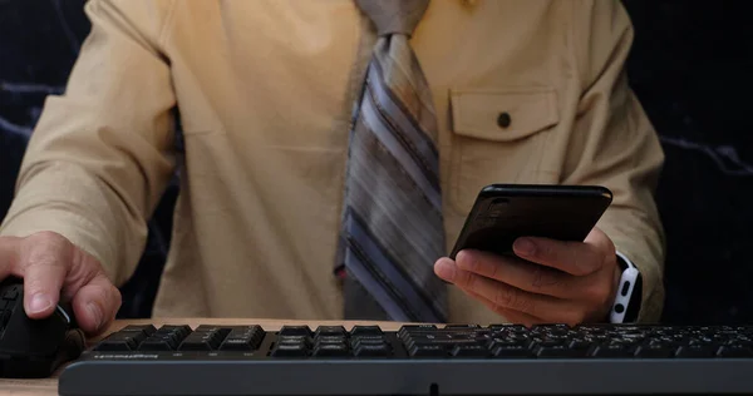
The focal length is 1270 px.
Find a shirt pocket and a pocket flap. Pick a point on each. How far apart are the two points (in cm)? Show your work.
Shirt pocket: pixel (498, 138), depth ≈ 123.3 cm
Pocket flap: pixel (502, 112), depth ≈ 123.8 cm
Difference in the image plane ≈ 2.6 cm
Depth difference = 123.8 − 123.3 = 0.5 cm
Total distance = √(difference in the image plane² + depth difference²) = √(2.6² + 0.5²) = 2.6 cm
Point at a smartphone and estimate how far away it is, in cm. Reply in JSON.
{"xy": [531, 214], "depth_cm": 83.7}
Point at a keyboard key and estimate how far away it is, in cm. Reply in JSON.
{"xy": [559, 351], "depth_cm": 66.9}
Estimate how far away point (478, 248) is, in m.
0.895
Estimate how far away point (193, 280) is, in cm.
128.8
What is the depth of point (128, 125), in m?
1.179
